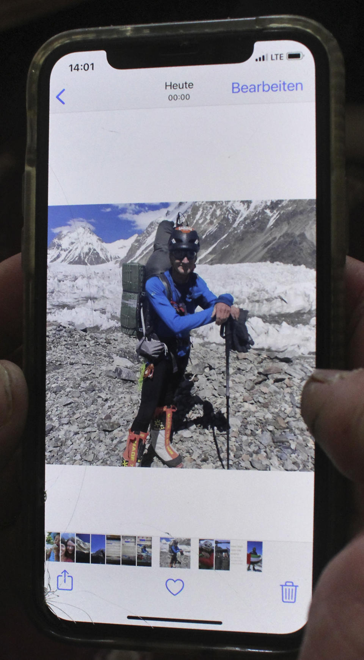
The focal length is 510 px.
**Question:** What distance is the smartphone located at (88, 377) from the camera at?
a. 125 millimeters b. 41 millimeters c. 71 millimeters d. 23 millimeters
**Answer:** a

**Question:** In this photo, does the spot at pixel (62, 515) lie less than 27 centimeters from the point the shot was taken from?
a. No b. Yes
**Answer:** b

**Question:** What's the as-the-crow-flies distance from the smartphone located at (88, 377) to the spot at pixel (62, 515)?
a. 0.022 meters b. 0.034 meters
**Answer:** b

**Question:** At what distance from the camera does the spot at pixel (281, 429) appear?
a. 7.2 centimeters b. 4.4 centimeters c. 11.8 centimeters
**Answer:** c

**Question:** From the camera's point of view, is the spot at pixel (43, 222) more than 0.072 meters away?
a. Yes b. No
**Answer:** a

